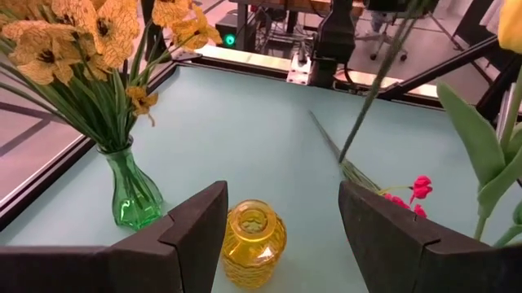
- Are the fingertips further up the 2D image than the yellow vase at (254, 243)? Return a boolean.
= True
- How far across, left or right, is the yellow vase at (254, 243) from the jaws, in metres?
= 0.018 left
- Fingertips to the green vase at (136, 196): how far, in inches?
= 10.8
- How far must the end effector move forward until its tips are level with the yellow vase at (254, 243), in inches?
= 4.0
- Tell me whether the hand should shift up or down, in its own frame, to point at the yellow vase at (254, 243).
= down
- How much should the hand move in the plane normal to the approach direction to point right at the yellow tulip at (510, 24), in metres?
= 0.115 right and 0.069 up
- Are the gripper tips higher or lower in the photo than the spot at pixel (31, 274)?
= Higher
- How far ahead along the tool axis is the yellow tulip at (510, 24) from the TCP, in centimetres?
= 5.0
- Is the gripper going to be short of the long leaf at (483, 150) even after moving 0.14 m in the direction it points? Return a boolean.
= False
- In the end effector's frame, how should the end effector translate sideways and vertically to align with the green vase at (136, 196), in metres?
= 0.166 left and 0.111 down
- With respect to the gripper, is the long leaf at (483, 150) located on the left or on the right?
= right
